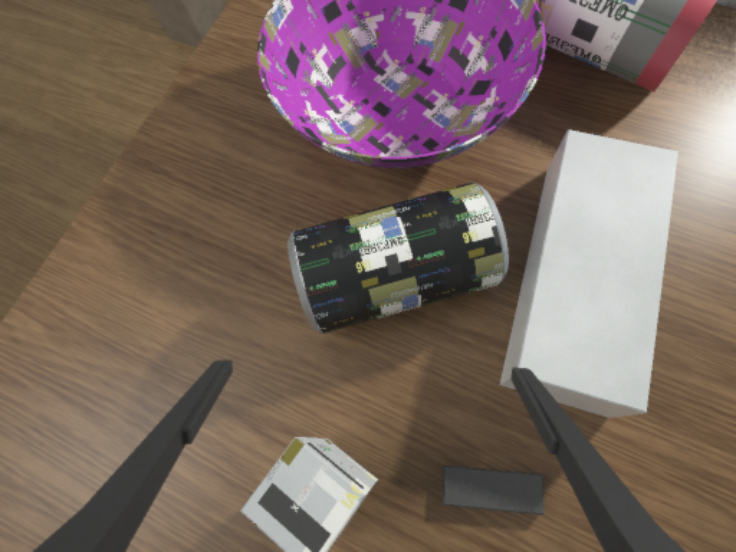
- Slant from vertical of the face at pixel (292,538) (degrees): 90
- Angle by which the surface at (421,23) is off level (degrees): 51
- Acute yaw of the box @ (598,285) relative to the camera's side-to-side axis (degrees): 72
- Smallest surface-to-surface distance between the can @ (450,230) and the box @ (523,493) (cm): 9.3
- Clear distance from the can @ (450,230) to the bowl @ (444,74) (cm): 1.8
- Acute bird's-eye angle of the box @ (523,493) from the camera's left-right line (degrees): 5
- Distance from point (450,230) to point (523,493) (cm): 15.5
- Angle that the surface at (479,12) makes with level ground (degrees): 57
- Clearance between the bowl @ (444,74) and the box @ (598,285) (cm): 3.5
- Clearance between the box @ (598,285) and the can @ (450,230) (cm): 1.5
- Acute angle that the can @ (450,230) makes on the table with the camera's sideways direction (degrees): 15
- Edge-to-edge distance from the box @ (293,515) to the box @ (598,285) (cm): 9.4
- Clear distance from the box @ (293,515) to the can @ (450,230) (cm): 6.0
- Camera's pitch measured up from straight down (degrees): 20
